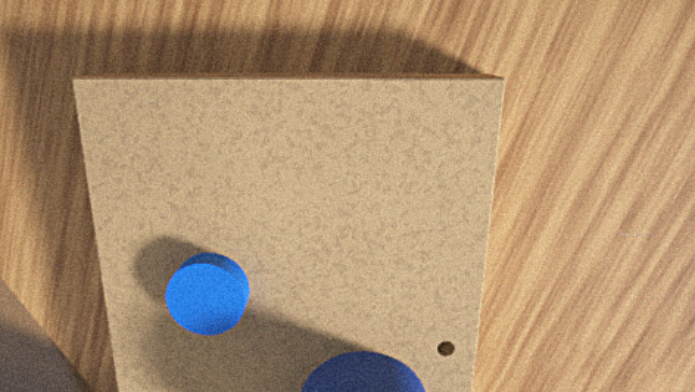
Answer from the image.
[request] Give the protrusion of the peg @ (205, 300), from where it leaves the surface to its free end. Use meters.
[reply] 0.008 metres
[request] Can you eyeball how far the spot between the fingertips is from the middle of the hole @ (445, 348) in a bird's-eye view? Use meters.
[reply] 0.045 metres
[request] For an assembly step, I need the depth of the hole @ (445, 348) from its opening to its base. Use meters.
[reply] 0.007 metres
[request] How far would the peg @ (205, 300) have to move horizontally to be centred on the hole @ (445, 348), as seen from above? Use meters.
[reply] 0.071 metres
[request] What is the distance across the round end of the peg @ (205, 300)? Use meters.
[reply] 0.022 metres
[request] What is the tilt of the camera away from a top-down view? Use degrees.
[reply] 15°
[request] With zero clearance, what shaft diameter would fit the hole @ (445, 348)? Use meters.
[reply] 0.005 metres
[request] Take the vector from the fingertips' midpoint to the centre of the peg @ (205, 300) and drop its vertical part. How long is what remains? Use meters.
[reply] 0.026 metres
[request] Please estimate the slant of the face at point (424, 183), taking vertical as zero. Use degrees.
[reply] 90°
